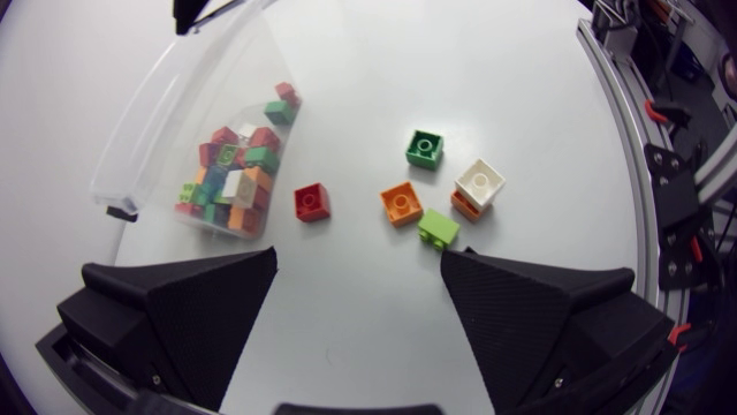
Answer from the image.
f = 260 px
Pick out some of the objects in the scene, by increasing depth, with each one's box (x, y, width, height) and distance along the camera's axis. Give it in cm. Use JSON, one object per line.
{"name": "red toy block", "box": [175, 203, 20, 13], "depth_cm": 18.3}
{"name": "lime green toy block", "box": [178, 183, 20, 20], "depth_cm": 18.8}
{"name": "white toy block", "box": [455, 159, 51, 52], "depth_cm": 20.4}
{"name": "lime green toy block", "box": [418, 209, 41, 41], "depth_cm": 20.7}
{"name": "red toy block", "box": [199, 143, 22, 24], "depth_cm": 20.9}
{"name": "clear plastic container", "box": [91, 1, 208, 236], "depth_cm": 21.5}
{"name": "lime green toy block", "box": [204, 204, 11, 18], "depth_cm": 21.7}
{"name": "orange toy block", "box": [450, 190, 41, 32], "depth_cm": 22.0}
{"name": "red toy block", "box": [211, 127, 27, 18], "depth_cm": 22.8}
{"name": "lime green toy block", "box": [216, 144, 22, 23], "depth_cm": 23.5}
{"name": "orange toy block", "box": [380, 181, 43, 46], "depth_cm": 23.6}
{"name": "white toy block", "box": [221, 169, 22, 34], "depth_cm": 24.1}
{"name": "lime green toy block", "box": [405, 130, 38, 41], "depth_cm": 25.3}
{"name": "white toy block", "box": [233, 171, 25, 38], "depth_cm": 26.3}
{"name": "red toy block", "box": [295, 183, 35, 39], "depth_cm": 27.7}
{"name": "orange toy block", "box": [244, 166, 29, 27], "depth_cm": 28.5}
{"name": "red toy block", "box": [249, 127, 32, 26], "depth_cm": 29.3}
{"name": "lime green toy block", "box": [244, 146, 36, 29], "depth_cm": 29.5}
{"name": "lime green toy block", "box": [264, 100, 31, 26], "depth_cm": 32.4}
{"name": "red toy block", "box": [275, 82, 26, 28], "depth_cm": 32.8}

